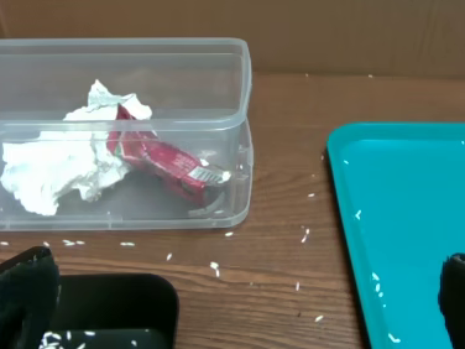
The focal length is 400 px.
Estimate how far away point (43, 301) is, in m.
0.090
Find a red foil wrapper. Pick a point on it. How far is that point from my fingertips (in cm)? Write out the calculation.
Where the fingertips would meet: at (247, 270), depth ≈ 9.5 cm
Red foil wrapper: at (193, 180), depth ≈ 31.6 cm
Ahead = object depth − fingertip depth = 31.6 − 9.5 = 22.1 cm
Right of the fingertips ≈ -4.5 cm
Down from the fingertips ≈ 0.7 cm
Distance = √(ahead² + right² + down²) = √(22.1² + (-4.5)² + 0.7²) = 22.6 cm
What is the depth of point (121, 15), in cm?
61.1
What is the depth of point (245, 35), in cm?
60.3
